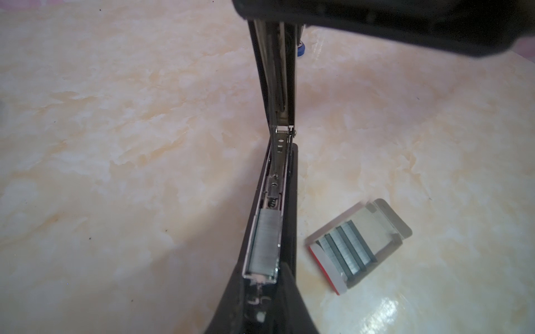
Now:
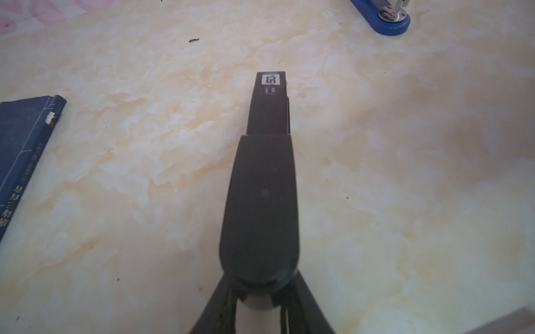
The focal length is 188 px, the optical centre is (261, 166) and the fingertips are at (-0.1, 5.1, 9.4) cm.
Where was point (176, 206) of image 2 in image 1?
[139, 178]
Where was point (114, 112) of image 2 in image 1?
[61, 108]
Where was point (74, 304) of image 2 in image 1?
[46, 266]
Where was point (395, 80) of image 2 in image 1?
[297, 85]
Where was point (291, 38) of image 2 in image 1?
[225, 53]
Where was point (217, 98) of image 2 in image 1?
[166, 96]
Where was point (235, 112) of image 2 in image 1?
[183, 107]
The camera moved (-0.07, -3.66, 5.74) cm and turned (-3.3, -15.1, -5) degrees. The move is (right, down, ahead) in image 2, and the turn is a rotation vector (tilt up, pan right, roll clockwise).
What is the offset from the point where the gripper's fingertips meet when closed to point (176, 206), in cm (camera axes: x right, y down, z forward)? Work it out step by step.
In image 1: (139, 178)
Lens distortion: small
Corrected for the turn = (139, 178) rotated by (3.3, 15.1, 5) degrees = (200, 159)
Shift in y = 159 − 206 = -47 px
Pixels from centre = 159 − 166 = -7 px
Depth = (focal length × move down − pixels from centre × move ahead) / shift = (188 × (-3.66) − (-7) × 5.74) / (-47) = (-688.08 − (-40.18)) / (-47) = -647.9 / (-47) = 13.8 cm
Right of the camera = (x − centre x) × depth / focal length = (176 − 261) × 13.8 / 188 = -6.2 cm
Down from the camera = (y − centre y) × depth / focal length = (206 − 166) × 13.8 / 188 = 2.9 cm
From the fingertips = (right, down, depth) − fingertips = (-6.2, 2.9, 13.8) − (-0.1, 5.1, 9.4) = (-6.1, -2.2, 4.4) cm
Between the fingers? no
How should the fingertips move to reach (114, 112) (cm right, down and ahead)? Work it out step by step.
In image 1: (61, 108)
Lens distortion: small
Corrected for the turn = (61, 108) rotated by (3.3, 15.1, 5) degrees = (147, 96)
Shift in x = 147 − 114 = 33 px
Pixels from centre = 147 − 261 = -114 px
Depth = (focal length × move right − pixels from centre × move ahead) / shift = (188 × (-0.07) − (-114) × 5.74) / 33 = (-13.16 − (-654.36)) / 33 = 641.2 / 33 = 19.4 cm
Right of the camera ≈ -15.2 cm
Down from the camera ≈ -5.2 cm
From the fingertips = (right, down, depth) − fingertips = (-15.2, -5.2, 19.4) − (-0.1, 5.1, 9.4) = (-15.1, -10.3, 10.0) cm
Between the fingers? no
